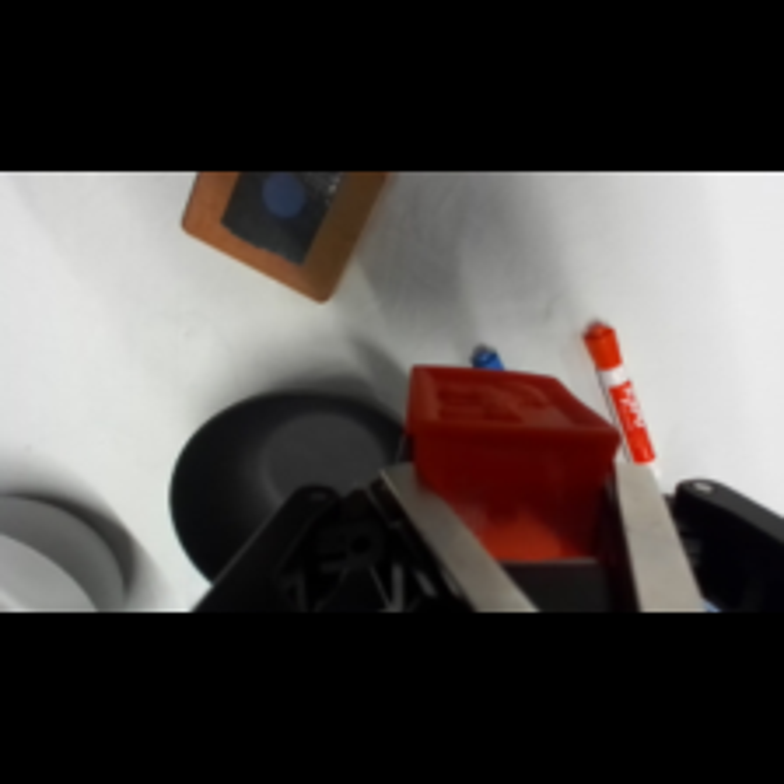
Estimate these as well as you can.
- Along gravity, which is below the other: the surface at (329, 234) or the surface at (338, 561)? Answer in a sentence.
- Of the surface at (329, 234) and the surface at (338, 561), the surface at (329, 234) is lower.
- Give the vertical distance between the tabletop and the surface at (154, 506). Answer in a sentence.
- The surface at (154, 506) is 0.0 centimetres above the tabletop.
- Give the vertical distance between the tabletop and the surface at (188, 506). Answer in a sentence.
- Measured up from the tabletop, the surface at (188, 506) is at 5.3 centimetres.
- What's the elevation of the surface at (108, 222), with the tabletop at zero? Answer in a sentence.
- Relative to the tabletop, the height of the surface at (108, 222) is 0.0 centimetres.
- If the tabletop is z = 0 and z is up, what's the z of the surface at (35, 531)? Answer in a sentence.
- The surface at (35, 531) is 5.0 centimetres above the tabletop.
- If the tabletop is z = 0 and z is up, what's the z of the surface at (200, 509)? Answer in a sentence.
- Measured up from the tabletop, the surface at (200, 509) is at 4.5 centimetres.
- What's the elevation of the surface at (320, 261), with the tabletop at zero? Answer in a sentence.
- Measured up from the tabletop, the surface at (320, 261) is at 3.6 centimetres.
